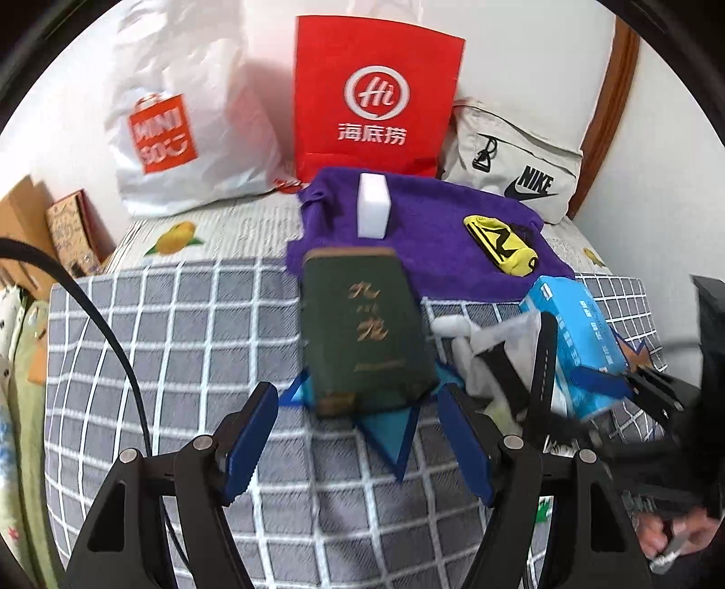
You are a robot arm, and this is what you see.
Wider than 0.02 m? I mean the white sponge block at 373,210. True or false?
true
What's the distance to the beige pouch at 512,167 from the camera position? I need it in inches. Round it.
14 in
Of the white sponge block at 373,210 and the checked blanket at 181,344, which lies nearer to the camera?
the checked blanket
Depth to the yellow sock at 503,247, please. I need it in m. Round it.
0.31 m
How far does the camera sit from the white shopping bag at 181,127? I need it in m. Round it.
0.21 m
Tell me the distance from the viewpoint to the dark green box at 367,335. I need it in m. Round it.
0.17 m
